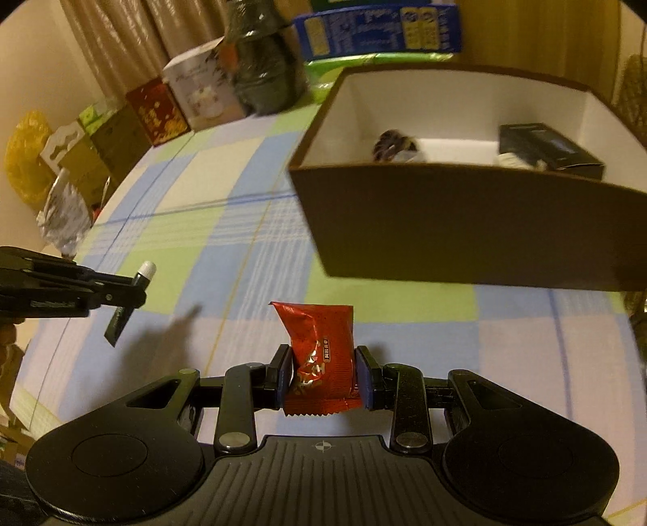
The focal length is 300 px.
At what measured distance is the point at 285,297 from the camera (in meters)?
0.273

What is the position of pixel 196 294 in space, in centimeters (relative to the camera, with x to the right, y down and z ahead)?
(-13.3, 1.4, 30.2)

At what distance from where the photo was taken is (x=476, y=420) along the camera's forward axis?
61mm

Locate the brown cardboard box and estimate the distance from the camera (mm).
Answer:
(464, 226), 187 mm

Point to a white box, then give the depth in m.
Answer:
(202, 90), 0.496 m

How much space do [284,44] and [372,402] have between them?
23.41 inches

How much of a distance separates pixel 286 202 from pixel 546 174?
11.25 inches

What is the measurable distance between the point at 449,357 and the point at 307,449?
180 millimetres

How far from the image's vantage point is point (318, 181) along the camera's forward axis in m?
0.187

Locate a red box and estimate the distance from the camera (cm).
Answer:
(156,111), 52.9 cm

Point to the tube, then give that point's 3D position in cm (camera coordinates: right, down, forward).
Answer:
(139, 282), at (-16.4, 0.2, 23.9)

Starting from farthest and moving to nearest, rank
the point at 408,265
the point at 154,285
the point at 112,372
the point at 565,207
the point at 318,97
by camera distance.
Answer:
1. the point at 318,97
2. the point at 154,285
3. the point at 112,372
4. the point at 408,265
5. the point at 565,207

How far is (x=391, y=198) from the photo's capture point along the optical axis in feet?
0.605

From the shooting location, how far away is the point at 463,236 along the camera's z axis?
0.640ft

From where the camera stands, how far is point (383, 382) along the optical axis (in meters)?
0.096

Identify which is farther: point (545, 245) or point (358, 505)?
point (545, 245)

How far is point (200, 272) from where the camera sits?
1.051 ft

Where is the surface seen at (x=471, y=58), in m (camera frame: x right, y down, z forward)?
(0.345, -0.512, 0.494)

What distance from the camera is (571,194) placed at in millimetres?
136

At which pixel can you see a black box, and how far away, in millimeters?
(546, 150), 232 millimeters

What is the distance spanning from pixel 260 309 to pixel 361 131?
11.23 inches

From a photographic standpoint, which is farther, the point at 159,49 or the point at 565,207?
the point at 159,49

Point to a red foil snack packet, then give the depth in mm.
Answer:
[319, 356], 128 mm
